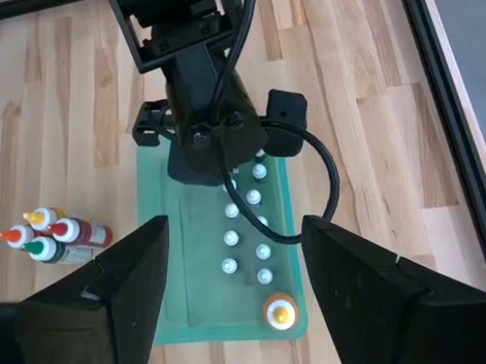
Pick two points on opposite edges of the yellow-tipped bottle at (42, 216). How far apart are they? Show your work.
Actual size ≈ 3.4 cm
Endpoints: (31, 224), (55, 207)
Size in pixels = √((55 - 31)² + (224 - 207)²) = 29 px
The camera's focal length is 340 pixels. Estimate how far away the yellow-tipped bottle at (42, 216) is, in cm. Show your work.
Distance from the camera = focal length · actual size / size in pixels = 340 · 3.4 / 29 = 39.9 cm
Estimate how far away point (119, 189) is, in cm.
49.6
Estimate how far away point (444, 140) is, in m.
0.43
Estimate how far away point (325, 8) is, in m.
0.51
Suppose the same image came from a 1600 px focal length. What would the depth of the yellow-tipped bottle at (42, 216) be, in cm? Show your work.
Distance from the camera = focal length · actual size / size in pixels = 1600 · 3.4 / 29 = 187.6 cm
